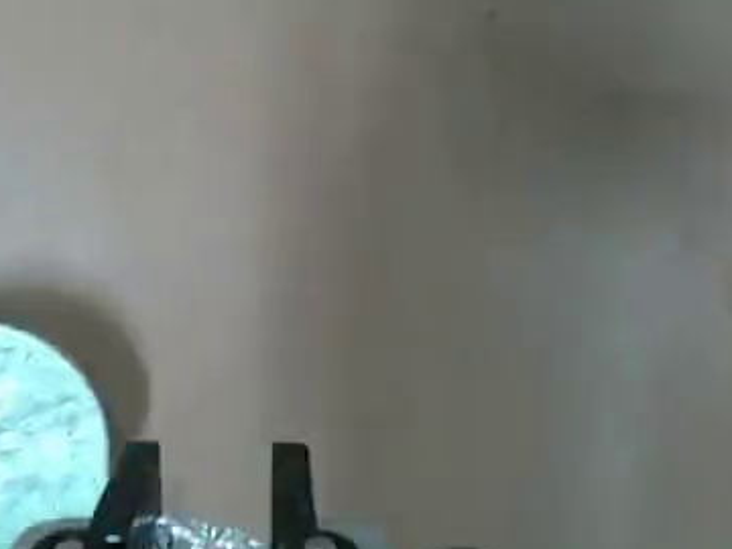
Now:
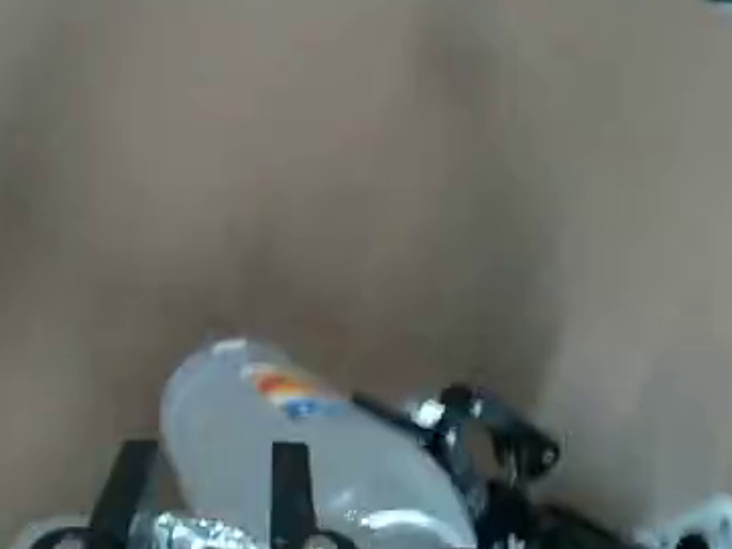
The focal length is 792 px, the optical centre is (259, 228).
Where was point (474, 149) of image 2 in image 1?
out of view
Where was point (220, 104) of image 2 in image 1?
out of view
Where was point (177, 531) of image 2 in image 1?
moved
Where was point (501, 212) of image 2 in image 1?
out of view
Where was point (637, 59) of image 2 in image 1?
out of view
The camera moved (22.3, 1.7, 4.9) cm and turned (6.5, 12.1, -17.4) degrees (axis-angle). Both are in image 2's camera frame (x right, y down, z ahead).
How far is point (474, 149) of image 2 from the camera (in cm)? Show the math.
Same point in image 1: out of view, so can't triangulate
Depth ≈ 50.4 cm
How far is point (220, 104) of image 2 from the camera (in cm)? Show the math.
Same point in image 1: out of view, so can't triangulate
Depth ≈ 46.2 cm
